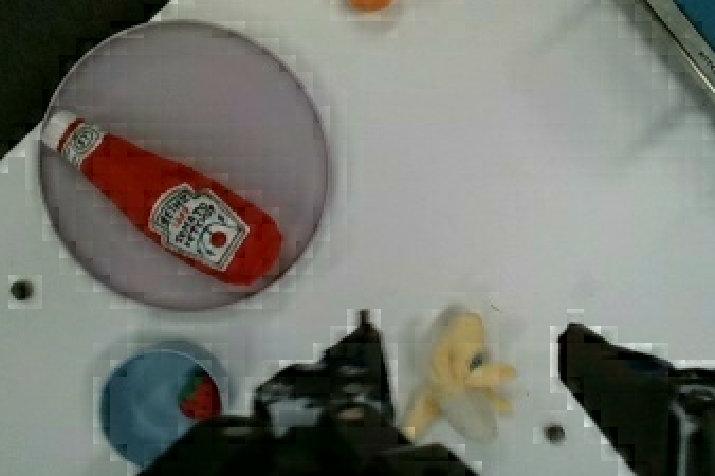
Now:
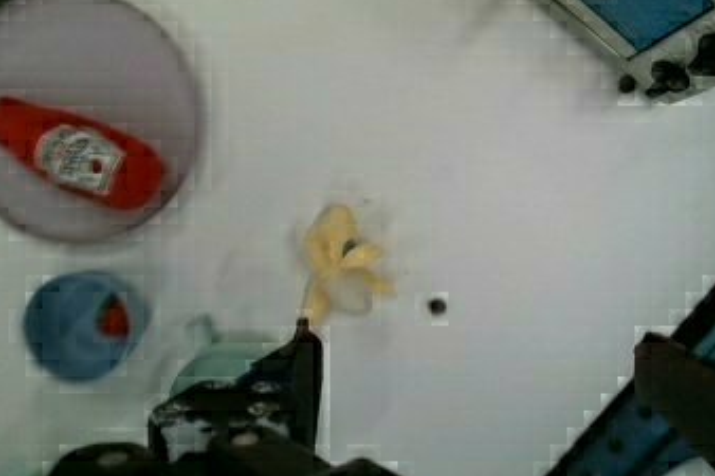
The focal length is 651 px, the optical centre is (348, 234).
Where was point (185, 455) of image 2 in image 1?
on the gripper
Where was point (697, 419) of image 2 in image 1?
on the gripper
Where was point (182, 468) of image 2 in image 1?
on the gripper
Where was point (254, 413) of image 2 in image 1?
on the gripper
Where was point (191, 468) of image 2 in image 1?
on the gripper
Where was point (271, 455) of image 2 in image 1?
on the gripper
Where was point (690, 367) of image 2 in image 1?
on the gripper
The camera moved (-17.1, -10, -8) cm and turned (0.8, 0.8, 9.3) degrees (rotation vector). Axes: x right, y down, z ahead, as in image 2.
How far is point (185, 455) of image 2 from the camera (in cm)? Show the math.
Match in image 1: it moves with the camera, so can't triangulate
Estimated depth: about 10.2 cm
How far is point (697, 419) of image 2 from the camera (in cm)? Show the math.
Match in image 1: it moves with the camera, so can't triangulate
Estimated depth: about 14.5 cm
